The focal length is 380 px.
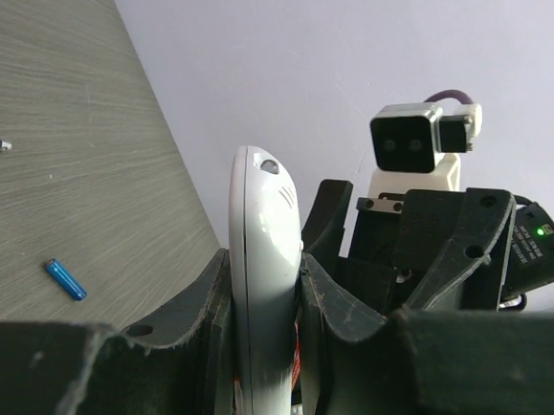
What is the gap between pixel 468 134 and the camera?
0.766 feet

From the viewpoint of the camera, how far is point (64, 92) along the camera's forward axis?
423mm

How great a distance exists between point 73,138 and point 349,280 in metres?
0.340

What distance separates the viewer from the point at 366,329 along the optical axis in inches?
2.89

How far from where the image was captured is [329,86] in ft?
2.311

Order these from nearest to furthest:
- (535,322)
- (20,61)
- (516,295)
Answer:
1. (535,322)
2. (516,295)
3. (20,61)

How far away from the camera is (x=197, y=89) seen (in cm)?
72.0

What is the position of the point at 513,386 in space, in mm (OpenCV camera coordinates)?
(19, 15, 30)

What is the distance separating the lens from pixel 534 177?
0.710 m

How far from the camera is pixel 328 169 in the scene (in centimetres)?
73.3

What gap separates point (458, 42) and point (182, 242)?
1.957ft

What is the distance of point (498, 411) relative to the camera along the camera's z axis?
2.9 cm

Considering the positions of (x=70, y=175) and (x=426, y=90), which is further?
(x=426, y=90)

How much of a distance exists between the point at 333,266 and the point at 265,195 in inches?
6.18

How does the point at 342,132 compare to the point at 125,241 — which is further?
the point at 342,132

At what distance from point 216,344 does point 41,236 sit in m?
0.298

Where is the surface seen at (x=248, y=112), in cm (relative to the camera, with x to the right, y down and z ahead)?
(-5.5, -18.2, 72.2)

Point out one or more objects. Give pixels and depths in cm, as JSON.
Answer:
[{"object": "remote", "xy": [260, 203], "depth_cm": 9.4}]
